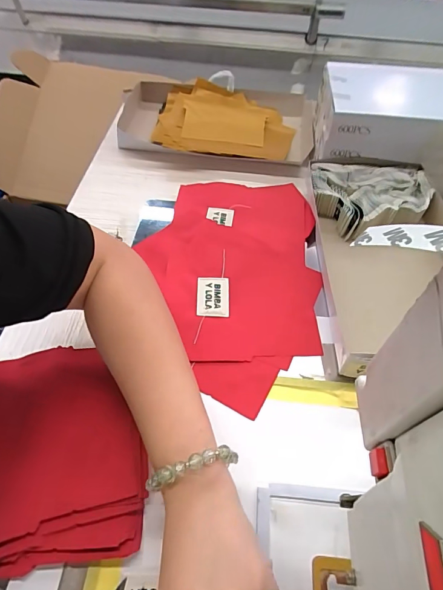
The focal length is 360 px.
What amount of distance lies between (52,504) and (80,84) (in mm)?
839

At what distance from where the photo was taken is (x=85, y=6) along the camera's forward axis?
96.0 cm

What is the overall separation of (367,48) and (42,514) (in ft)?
4.078

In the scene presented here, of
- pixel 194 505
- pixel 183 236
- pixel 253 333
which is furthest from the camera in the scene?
pixel 183 236

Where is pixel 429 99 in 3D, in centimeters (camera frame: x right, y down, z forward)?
(33.0, -31.0, 57.5)

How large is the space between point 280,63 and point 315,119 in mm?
546

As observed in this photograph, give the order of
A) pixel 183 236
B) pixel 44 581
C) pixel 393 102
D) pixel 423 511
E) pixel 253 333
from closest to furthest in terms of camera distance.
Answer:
pixel 423 511 < pixel 44 581 < pixel 253 333 < pixel 183 236 < pixel 393 102

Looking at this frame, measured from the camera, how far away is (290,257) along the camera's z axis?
1.492ft

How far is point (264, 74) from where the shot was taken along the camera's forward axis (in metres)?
0.988

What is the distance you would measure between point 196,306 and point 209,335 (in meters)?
0.038

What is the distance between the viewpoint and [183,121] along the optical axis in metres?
0.632

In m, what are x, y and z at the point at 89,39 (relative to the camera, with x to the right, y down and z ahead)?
(-0.352, -0.680, 0.965)

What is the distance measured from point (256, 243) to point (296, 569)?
1.089ft

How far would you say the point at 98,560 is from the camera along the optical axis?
0.874ft

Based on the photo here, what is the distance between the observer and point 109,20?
97.3 centimetres

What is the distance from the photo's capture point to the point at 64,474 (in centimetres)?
28.6

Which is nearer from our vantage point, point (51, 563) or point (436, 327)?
point (436, 327)

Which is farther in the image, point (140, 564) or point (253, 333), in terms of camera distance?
point (253, 333)

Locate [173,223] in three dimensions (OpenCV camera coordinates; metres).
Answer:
(-0.062, -0.094, 0.476)

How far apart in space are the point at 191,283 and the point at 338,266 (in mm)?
192

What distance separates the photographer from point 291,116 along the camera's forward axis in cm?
70.3

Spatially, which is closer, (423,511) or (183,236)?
(423,511)

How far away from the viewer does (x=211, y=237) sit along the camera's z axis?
1.501 ft
